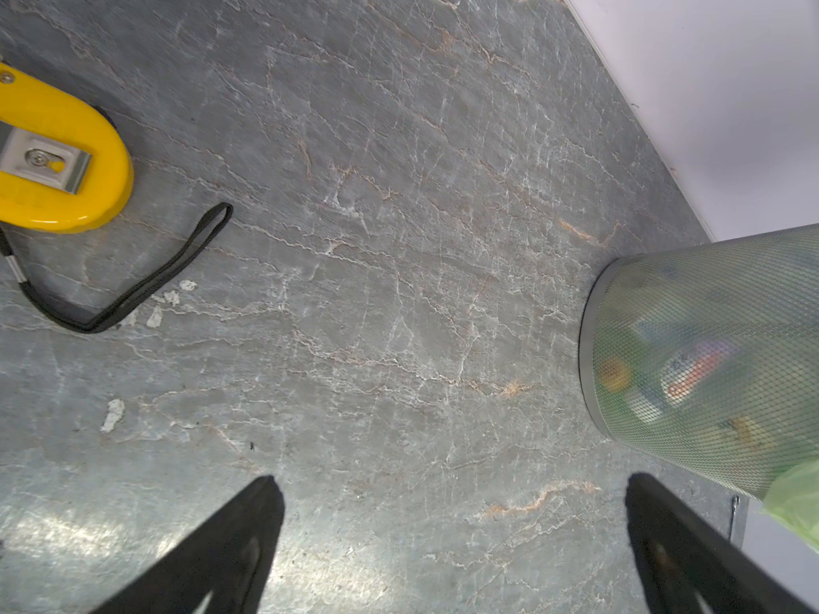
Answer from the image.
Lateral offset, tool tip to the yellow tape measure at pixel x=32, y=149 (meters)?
left by 0.170 m
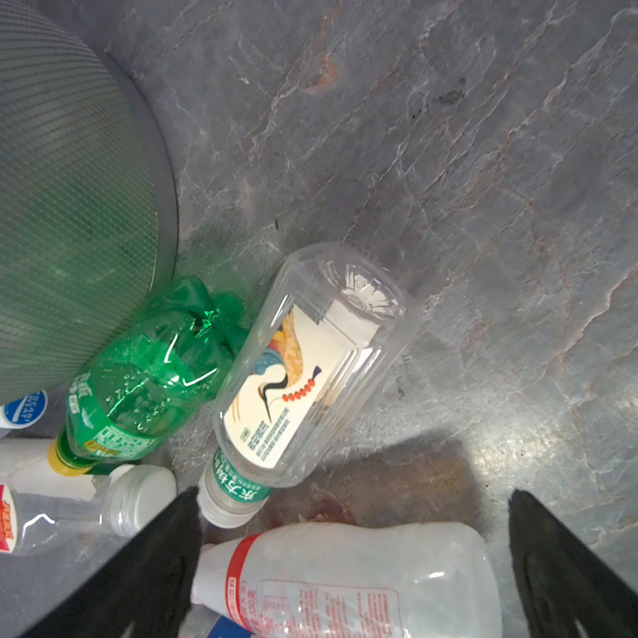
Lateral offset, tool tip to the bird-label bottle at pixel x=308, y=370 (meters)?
left by 0.022 m
